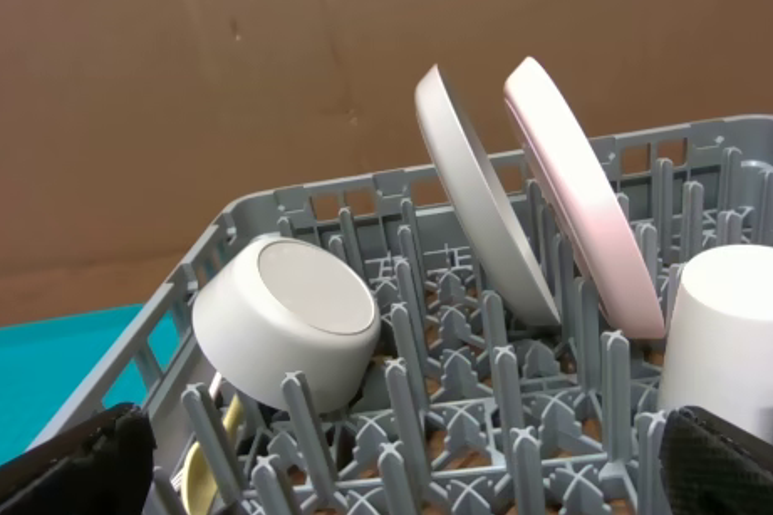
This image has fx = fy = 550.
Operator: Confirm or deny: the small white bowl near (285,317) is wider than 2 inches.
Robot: Yes.
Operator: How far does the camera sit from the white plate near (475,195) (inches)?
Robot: 10.8 inches.
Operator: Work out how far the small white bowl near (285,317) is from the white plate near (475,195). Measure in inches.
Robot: 4.8 inches.
